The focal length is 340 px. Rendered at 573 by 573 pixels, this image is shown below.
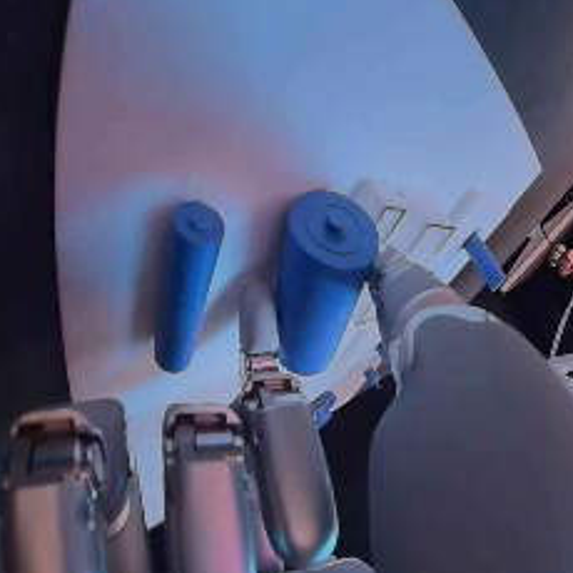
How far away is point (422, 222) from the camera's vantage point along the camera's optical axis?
152 millimetres

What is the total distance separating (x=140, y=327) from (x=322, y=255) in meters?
0.07

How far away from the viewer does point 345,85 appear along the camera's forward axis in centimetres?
9.7

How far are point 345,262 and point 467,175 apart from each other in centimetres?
12.9

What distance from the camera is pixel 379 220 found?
5.41 inches

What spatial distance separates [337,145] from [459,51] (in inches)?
2.32

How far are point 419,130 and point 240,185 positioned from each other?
81 millimetres

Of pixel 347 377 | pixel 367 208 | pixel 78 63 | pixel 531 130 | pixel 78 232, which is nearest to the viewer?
pixel 78 63

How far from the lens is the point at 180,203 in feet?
0.30

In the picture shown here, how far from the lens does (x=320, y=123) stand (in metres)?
0.10

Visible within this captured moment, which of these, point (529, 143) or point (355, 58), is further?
point (529, 143)

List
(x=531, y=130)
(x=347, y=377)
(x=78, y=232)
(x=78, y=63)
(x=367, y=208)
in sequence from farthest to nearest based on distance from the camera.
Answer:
(x=347, y=377), (x=531, y=130), (x=367, y=208), (x=78, y=232), (x=78, y=63)

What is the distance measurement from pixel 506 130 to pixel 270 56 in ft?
0.58

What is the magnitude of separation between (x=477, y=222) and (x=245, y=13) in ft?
0.82

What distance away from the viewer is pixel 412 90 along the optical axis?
0.371 feet

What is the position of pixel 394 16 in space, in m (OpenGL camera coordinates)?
(0.029, 0.066, -0.087)

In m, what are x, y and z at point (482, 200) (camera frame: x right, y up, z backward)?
(0.147, 0.059, -0.230)

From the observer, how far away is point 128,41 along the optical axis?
0.06 metres

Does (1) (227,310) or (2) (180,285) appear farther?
(1) (227,310)

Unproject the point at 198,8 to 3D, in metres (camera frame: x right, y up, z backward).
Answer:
(-0.019, 0.046, -0.061)

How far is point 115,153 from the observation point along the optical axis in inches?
2.81

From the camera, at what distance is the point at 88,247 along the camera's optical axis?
8.1 cm

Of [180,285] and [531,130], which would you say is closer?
[180,285]
